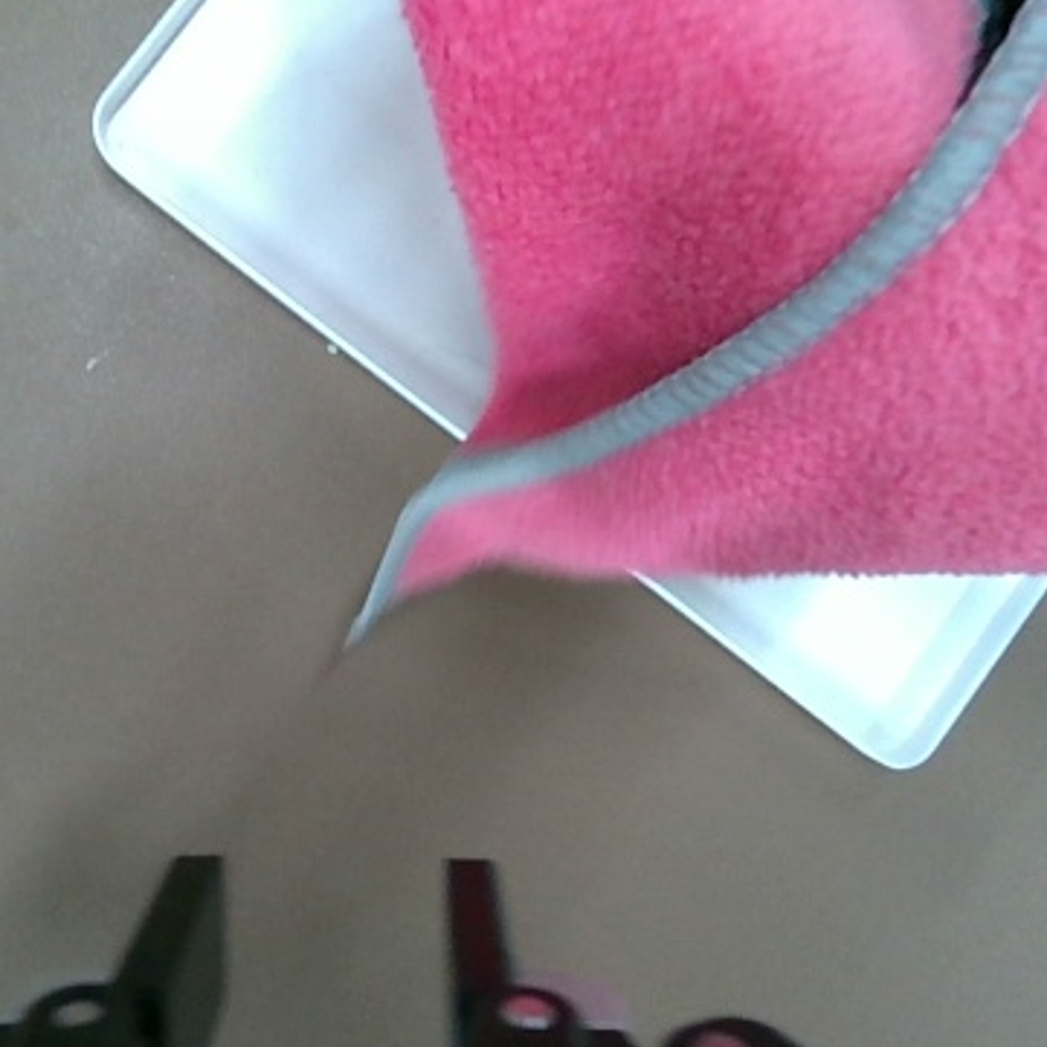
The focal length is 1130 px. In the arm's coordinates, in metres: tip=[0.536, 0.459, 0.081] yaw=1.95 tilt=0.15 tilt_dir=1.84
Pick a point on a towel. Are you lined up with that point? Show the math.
Towel: at (880, 120)
Where the gripper would land: (302, 744)
Gap right in the picture: about 0.056 m
Gap up in the picture: about 0.105 m
Picture right, in the arm's axes = (cos(yaw), sin(yaw)) = (cos(1.95), sin(1.95)) = (-0.370, 0.929)
Picture up, in the arm's axes = (-sin(yaw), cos(yaw)) = (-0.929, -0.370)
Move = gap right * picture right + gap up * picture up = 0.056 * (-0.370, 0.929) + 0.105 * (-0.929, -0.370) = (-0.118, 0.013) m
Target = tip + move = (0.536, 0.459) + (-0.118, 0.013) = (0.418, 0.472) m
Length of the move = sqrt((-0.118)^2 + 0.013^2) = 0.119 m
Lined up (within 0.02 m)? 0.119 >= 0.02, so no
